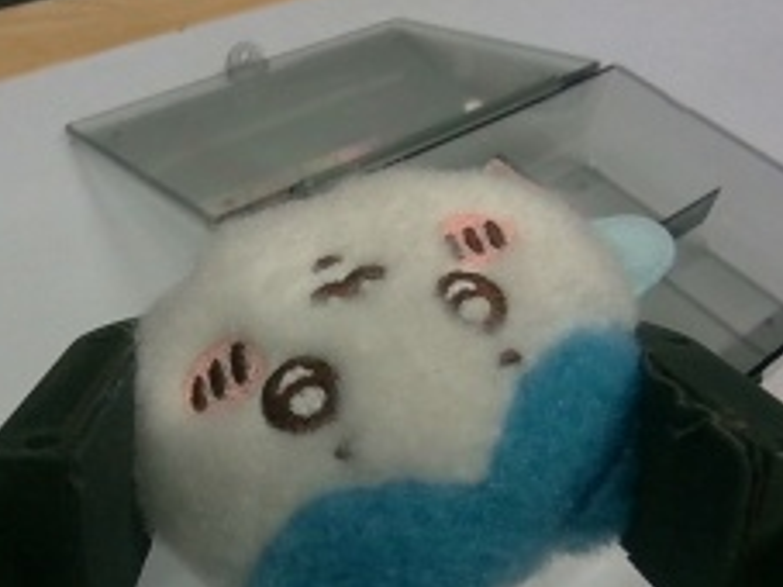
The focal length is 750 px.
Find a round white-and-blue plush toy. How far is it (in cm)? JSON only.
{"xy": [391, 374], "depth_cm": 6.8}
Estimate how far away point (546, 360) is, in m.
0.070
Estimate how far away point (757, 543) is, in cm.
6.4
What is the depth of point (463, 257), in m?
0.072
